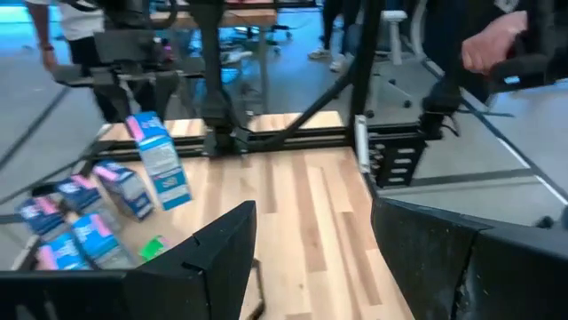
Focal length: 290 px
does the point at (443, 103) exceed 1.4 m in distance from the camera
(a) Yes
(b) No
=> (b) No
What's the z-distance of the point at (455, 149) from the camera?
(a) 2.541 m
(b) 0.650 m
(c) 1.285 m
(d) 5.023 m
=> (a) 2.541 m
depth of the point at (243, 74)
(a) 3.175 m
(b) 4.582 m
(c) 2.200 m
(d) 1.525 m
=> (a) 3.175 m
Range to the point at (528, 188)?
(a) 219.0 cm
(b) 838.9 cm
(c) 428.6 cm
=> (a) 219.0 cm
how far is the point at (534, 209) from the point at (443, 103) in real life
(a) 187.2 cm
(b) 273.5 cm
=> (a) 187.2 cm
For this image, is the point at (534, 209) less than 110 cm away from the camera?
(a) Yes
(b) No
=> (b) No
